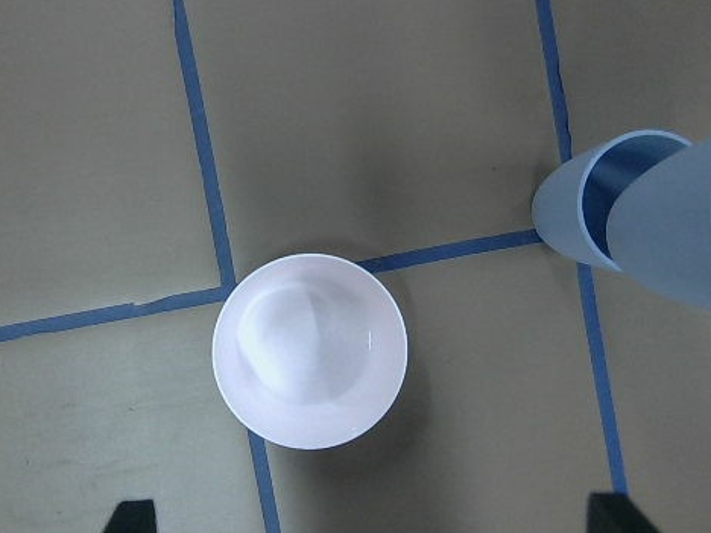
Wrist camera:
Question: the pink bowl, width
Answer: About 12.3 centimeters

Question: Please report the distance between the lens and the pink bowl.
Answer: About 47.2 centimeters

